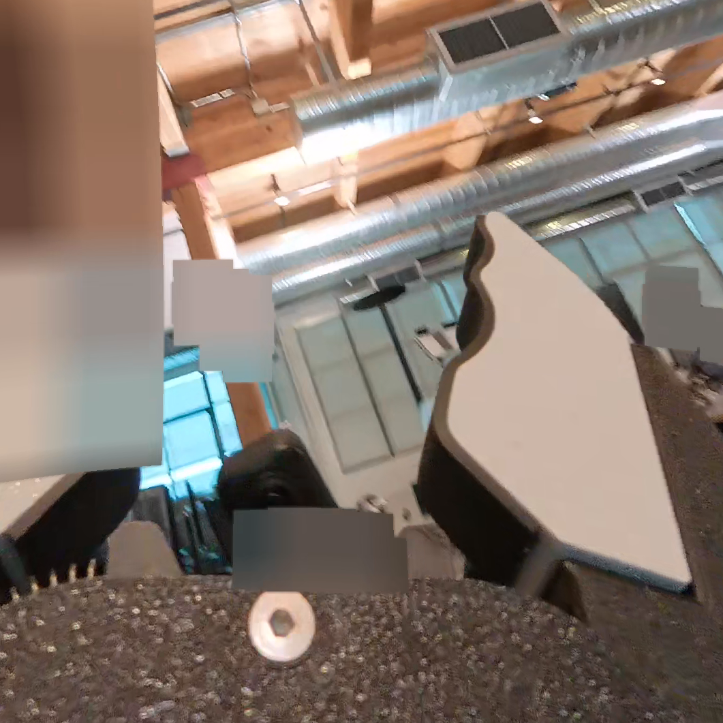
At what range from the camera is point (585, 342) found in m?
0.094

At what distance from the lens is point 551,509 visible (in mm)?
73

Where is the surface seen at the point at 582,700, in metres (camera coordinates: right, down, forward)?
(0.017, 0.026, 0.056)

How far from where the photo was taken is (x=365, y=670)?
2.13 inches

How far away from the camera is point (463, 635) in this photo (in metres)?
0.058

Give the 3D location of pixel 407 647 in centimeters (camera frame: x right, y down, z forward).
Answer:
(0.3, 2.3, 5.6)

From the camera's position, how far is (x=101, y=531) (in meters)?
0.075

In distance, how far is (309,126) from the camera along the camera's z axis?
2.769 meters

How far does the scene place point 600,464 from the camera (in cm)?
7.8

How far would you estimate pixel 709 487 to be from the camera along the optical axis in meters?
0.078

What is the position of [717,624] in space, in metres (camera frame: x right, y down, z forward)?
(0.033, 0.023, 0.067)

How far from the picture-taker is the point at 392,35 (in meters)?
3.393
